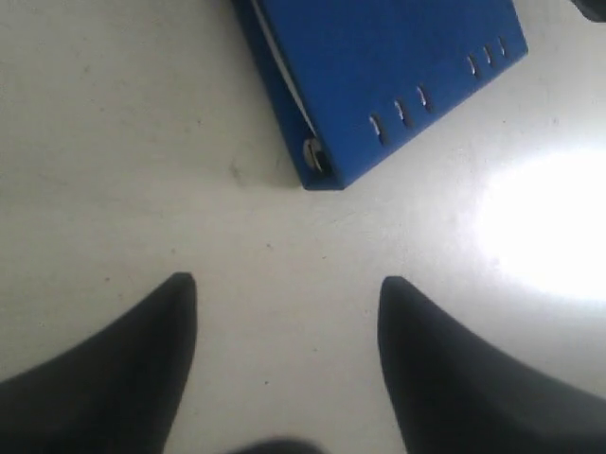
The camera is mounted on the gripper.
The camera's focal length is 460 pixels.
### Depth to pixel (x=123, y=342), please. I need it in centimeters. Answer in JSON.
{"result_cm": 7.9}

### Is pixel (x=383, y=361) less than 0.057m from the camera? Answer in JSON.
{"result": false}

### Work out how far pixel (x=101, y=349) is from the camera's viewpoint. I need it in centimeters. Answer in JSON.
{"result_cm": 7.6}

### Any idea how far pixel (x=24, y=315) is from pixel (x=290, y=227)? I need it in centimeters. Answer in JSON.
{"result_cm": 9.7}

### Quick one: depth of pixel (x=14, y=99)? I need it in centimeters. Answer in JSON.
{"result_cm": 12.8}

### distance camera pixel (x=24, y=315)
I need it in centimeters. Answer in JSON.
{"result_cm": 12.8}

